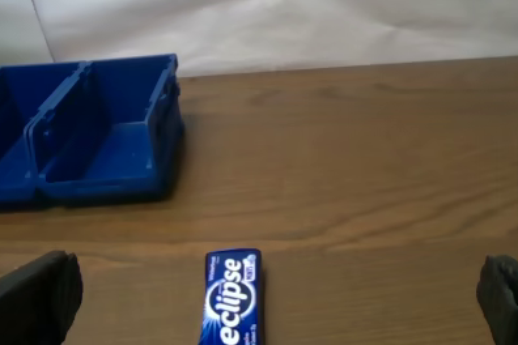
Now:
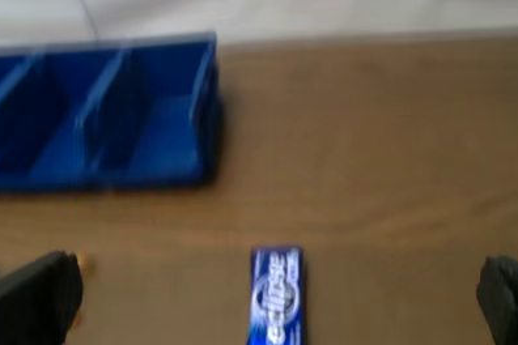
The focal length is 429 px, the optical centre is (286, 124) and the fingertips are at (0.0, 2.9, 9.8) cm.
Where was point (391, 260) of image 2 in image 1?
[351, 262]
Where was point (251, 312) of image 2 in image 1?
[204, 315]
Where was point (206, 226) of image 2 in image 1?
[161, 237]
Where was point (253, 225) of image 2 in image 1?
[211, 235]
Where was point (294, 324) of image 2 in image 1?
[250, 325]
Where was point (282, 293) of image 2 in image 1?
[237, 294]
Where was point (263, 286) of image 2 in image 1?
[217, 288]
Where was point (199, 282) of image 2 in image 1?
[151, 292]
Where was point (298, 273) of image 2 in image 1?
[255, 274]
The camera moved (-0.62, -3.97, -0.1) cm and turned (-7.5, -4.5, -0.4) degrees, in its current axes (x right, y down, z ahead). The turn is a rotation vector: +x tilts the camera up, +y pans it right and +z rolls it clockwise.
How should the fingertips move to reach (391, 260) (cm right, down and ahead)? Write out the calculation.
Match in image 1: (351, 262)
Lens distortion: small
Without the rotation = (351, 262) rotated by (7.5, 4.5, 0.4) degrees = (383, 204)
Parallax in y = 204 - 260 = -56 px
Pixels from centre = 204 - 124 = 80 px
Depth = (focal length * move down - pixels from centre * move ahead) / parallax = (429 * (-3.97) - 80 * (-0.1)) / (-56) = (-1703.13 - (-8)) / (-56) = -1695.13 / (-56) = 30.3 cm
Right of the camera = (x - centre x) * depth / focal length = (391 - 286) * 30.3 / 429 = 7.4 cm
Down from the camera = (y - centre y) * depth / focal length = (260 - 124) * 30.3 / 429 = 9.6 cm
Offset = (right, down, depth) - fingertips = (7.4, 9.6, 30.3) - (0.0, 2.9, 9.8) = (7.4, 6.7, 20.5) cm
Would closing now pinch that exact spot? no
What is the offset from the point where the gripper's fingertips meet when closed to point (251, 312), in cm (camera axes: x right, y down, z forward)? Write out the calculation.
Match in image 1: (204, 315)
Lens distortion: small
Without the rotation = (204, 315) rotated by (7.5, 4.5, 0.4) degrees = (240, 249)
Parallax in y = 249 - 312 = -63 px
Pixels from centre = 249 - 124 = 125 px
Depth = (focal length * move down - pixels from centre * move ahead) / parallax = (429 * (-3.97) - 125 * (-0.1)) / (-63) = (-1703.13 - (-12.5)) / (-63) = -1690.63 / (-63) = 26.8 cm
Right of the camera: about -2.2 cm
Down from the camera: about 11.9 cm
Offset = (right, down, depth) - fingertips = (-2.2, 11.9, 26.8) - (0.0, 2.9, 9.8) = (-2.2, 9.0, 17.0) cm
Would closing now pinch that exact spot? no
